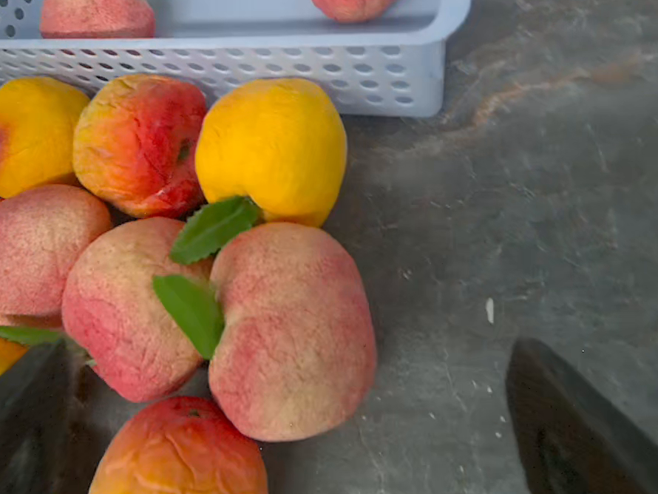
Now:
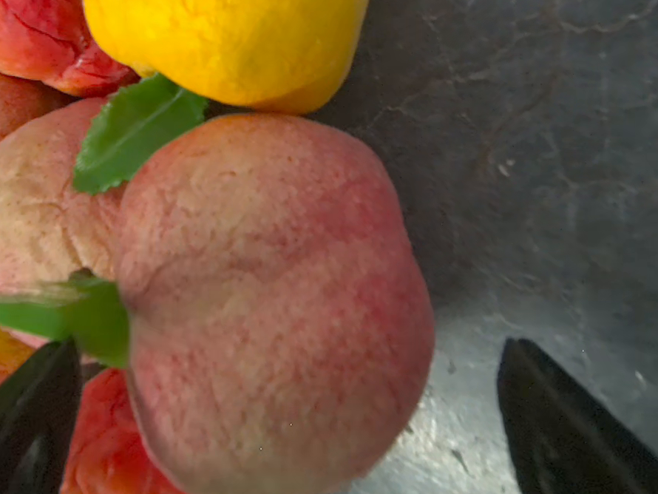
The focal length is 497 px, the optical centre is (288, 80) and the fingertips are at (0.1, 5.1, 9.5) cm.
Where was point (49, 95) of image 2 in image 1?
[114, 214]
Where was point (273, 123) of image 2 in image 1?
[302, 227]
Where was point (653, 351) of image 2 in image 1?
[479, 367]
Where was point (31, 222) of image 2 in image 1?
[148, 274]
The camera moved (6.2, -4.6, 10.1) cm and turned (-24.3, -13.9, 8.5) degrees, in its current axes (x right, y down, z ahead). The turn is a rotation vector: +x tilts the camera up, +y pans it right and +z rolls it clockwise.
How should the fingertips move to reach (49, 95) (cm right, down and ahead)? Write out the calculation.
Match in image 1: (114, 214)
Lens distortion: small
Without the rotation = (114, 214) rotated by (24.3, 13.9, -8.5) degrees = (250, 12)
Shift in x = 250 − 49 = 201 px
Pixels from centre = 250 − 288 = -38 px
Depth = (focal length × move right − pixels from centre × move ahead) / shift = (497 × 6.2 − (-38) × 10.1) / 201 = (3081.4 − (-383.8)) / 201 = 3465.2 / 201 = 17.2 cm
Right of the camera = (x − centre x) × depth / focal length = (49 − 288) × 17.2 / 497 = -8.3 cm
Down from the camera = (y − centre y) × depth / focal length = (95 − 80) × 17.2 / 497 = 0.5 cm
Offset = (right, down, depth) − fingertips = (-8.3, 0.5, 17.2) − (0.1, 5.1, 9.5) = (-8.4, -4.6, 7.7) cm
Between the fingers? no
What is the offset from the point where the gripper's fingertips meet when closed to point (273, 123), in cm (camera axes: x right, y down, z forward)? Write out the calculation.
Match in image 1: (302, 227)
Lens distortion: small
Without the rotation = (302, 227) rotated by (24.3, 13.9, -8.5) degrees = (431, 0)
Shift in x = 431 − 273 = 158 px
Pixels from centre = 431 − 288 = 143 px
Depth = (focal length × move right − pixels from centre × move ahead) / shift = (497 × 6.2 − 143 × 10.1) / 158 = (3081.4 − 1444.3) / 158 = 1637.1 / 158 = 10.4 cm
Right of the camera = (x − centre x) × depth / focal length = (273 − 288) × 10.4 / 497 = -0.3 cm
Down from the camera = (y − centre y) × depth / focal length = (123 − 80) × 10.4 / 497 = 0.9 cm
Offset = (right, down, depth) − fingertips = (-0.3, 0.9, 10.4) − (0.1, 5.1, 9.5) = (-0.4, -4.2, 0.9) cm
Between the fingers? no
